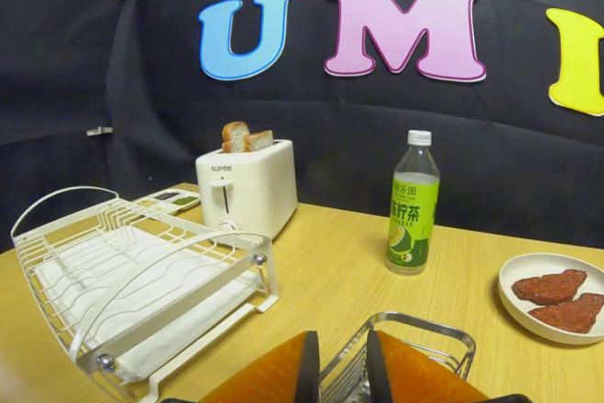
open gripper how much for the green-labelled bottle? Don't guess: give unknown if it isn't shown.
Approx. 5.5 cm
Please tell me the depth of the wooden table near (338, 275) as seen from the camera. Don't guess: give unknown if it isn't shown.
Approx. 40.0 cm
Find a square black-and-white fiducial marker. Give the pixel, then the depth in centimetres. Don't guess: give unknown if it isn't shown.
unknown
